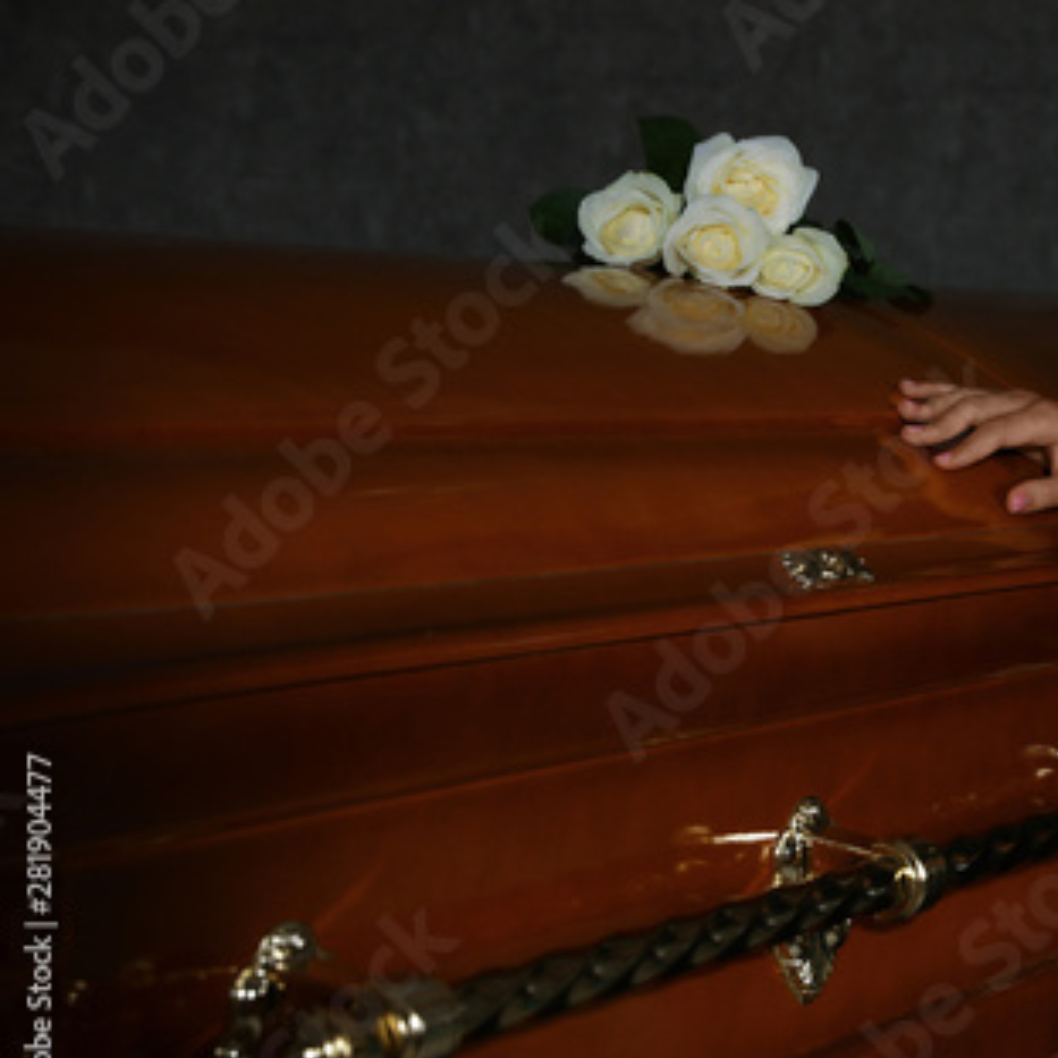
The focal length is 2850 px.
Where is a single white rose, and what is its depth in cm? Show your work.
Location: (753, 178)
Edges: (692, 161), (811, 192)
Size in the image = √((811 − 692)² + (192 − 161)²) = 123 px
Physical size ≈ 7.5 cm
Distance from the camera = focal length × physical size ÷ size in the image = 2850 × 7.5 ÷ 123 = 173.8 cm
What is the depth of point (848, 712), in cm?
140.5
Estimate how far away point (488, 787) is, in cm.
123.7
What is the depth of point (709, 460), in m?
1.421
